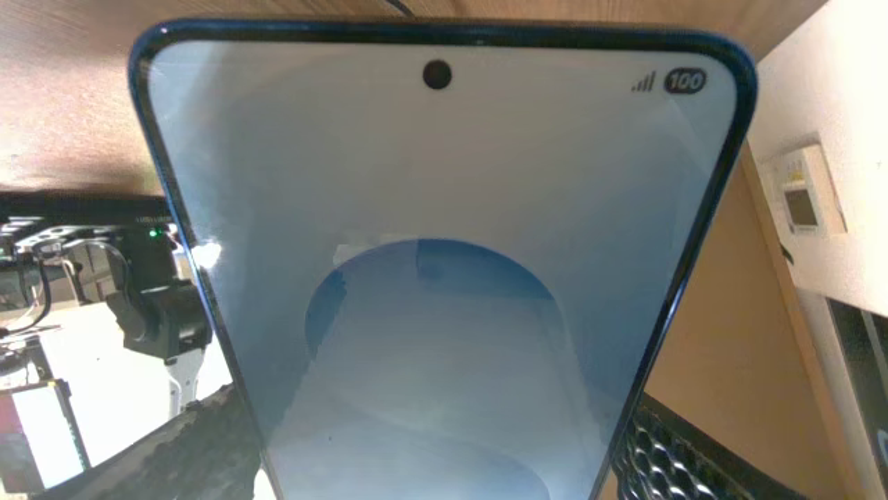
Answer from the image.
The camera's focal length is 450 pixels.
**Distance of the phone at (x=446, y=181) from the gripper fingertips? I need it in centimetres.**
5.4 cm

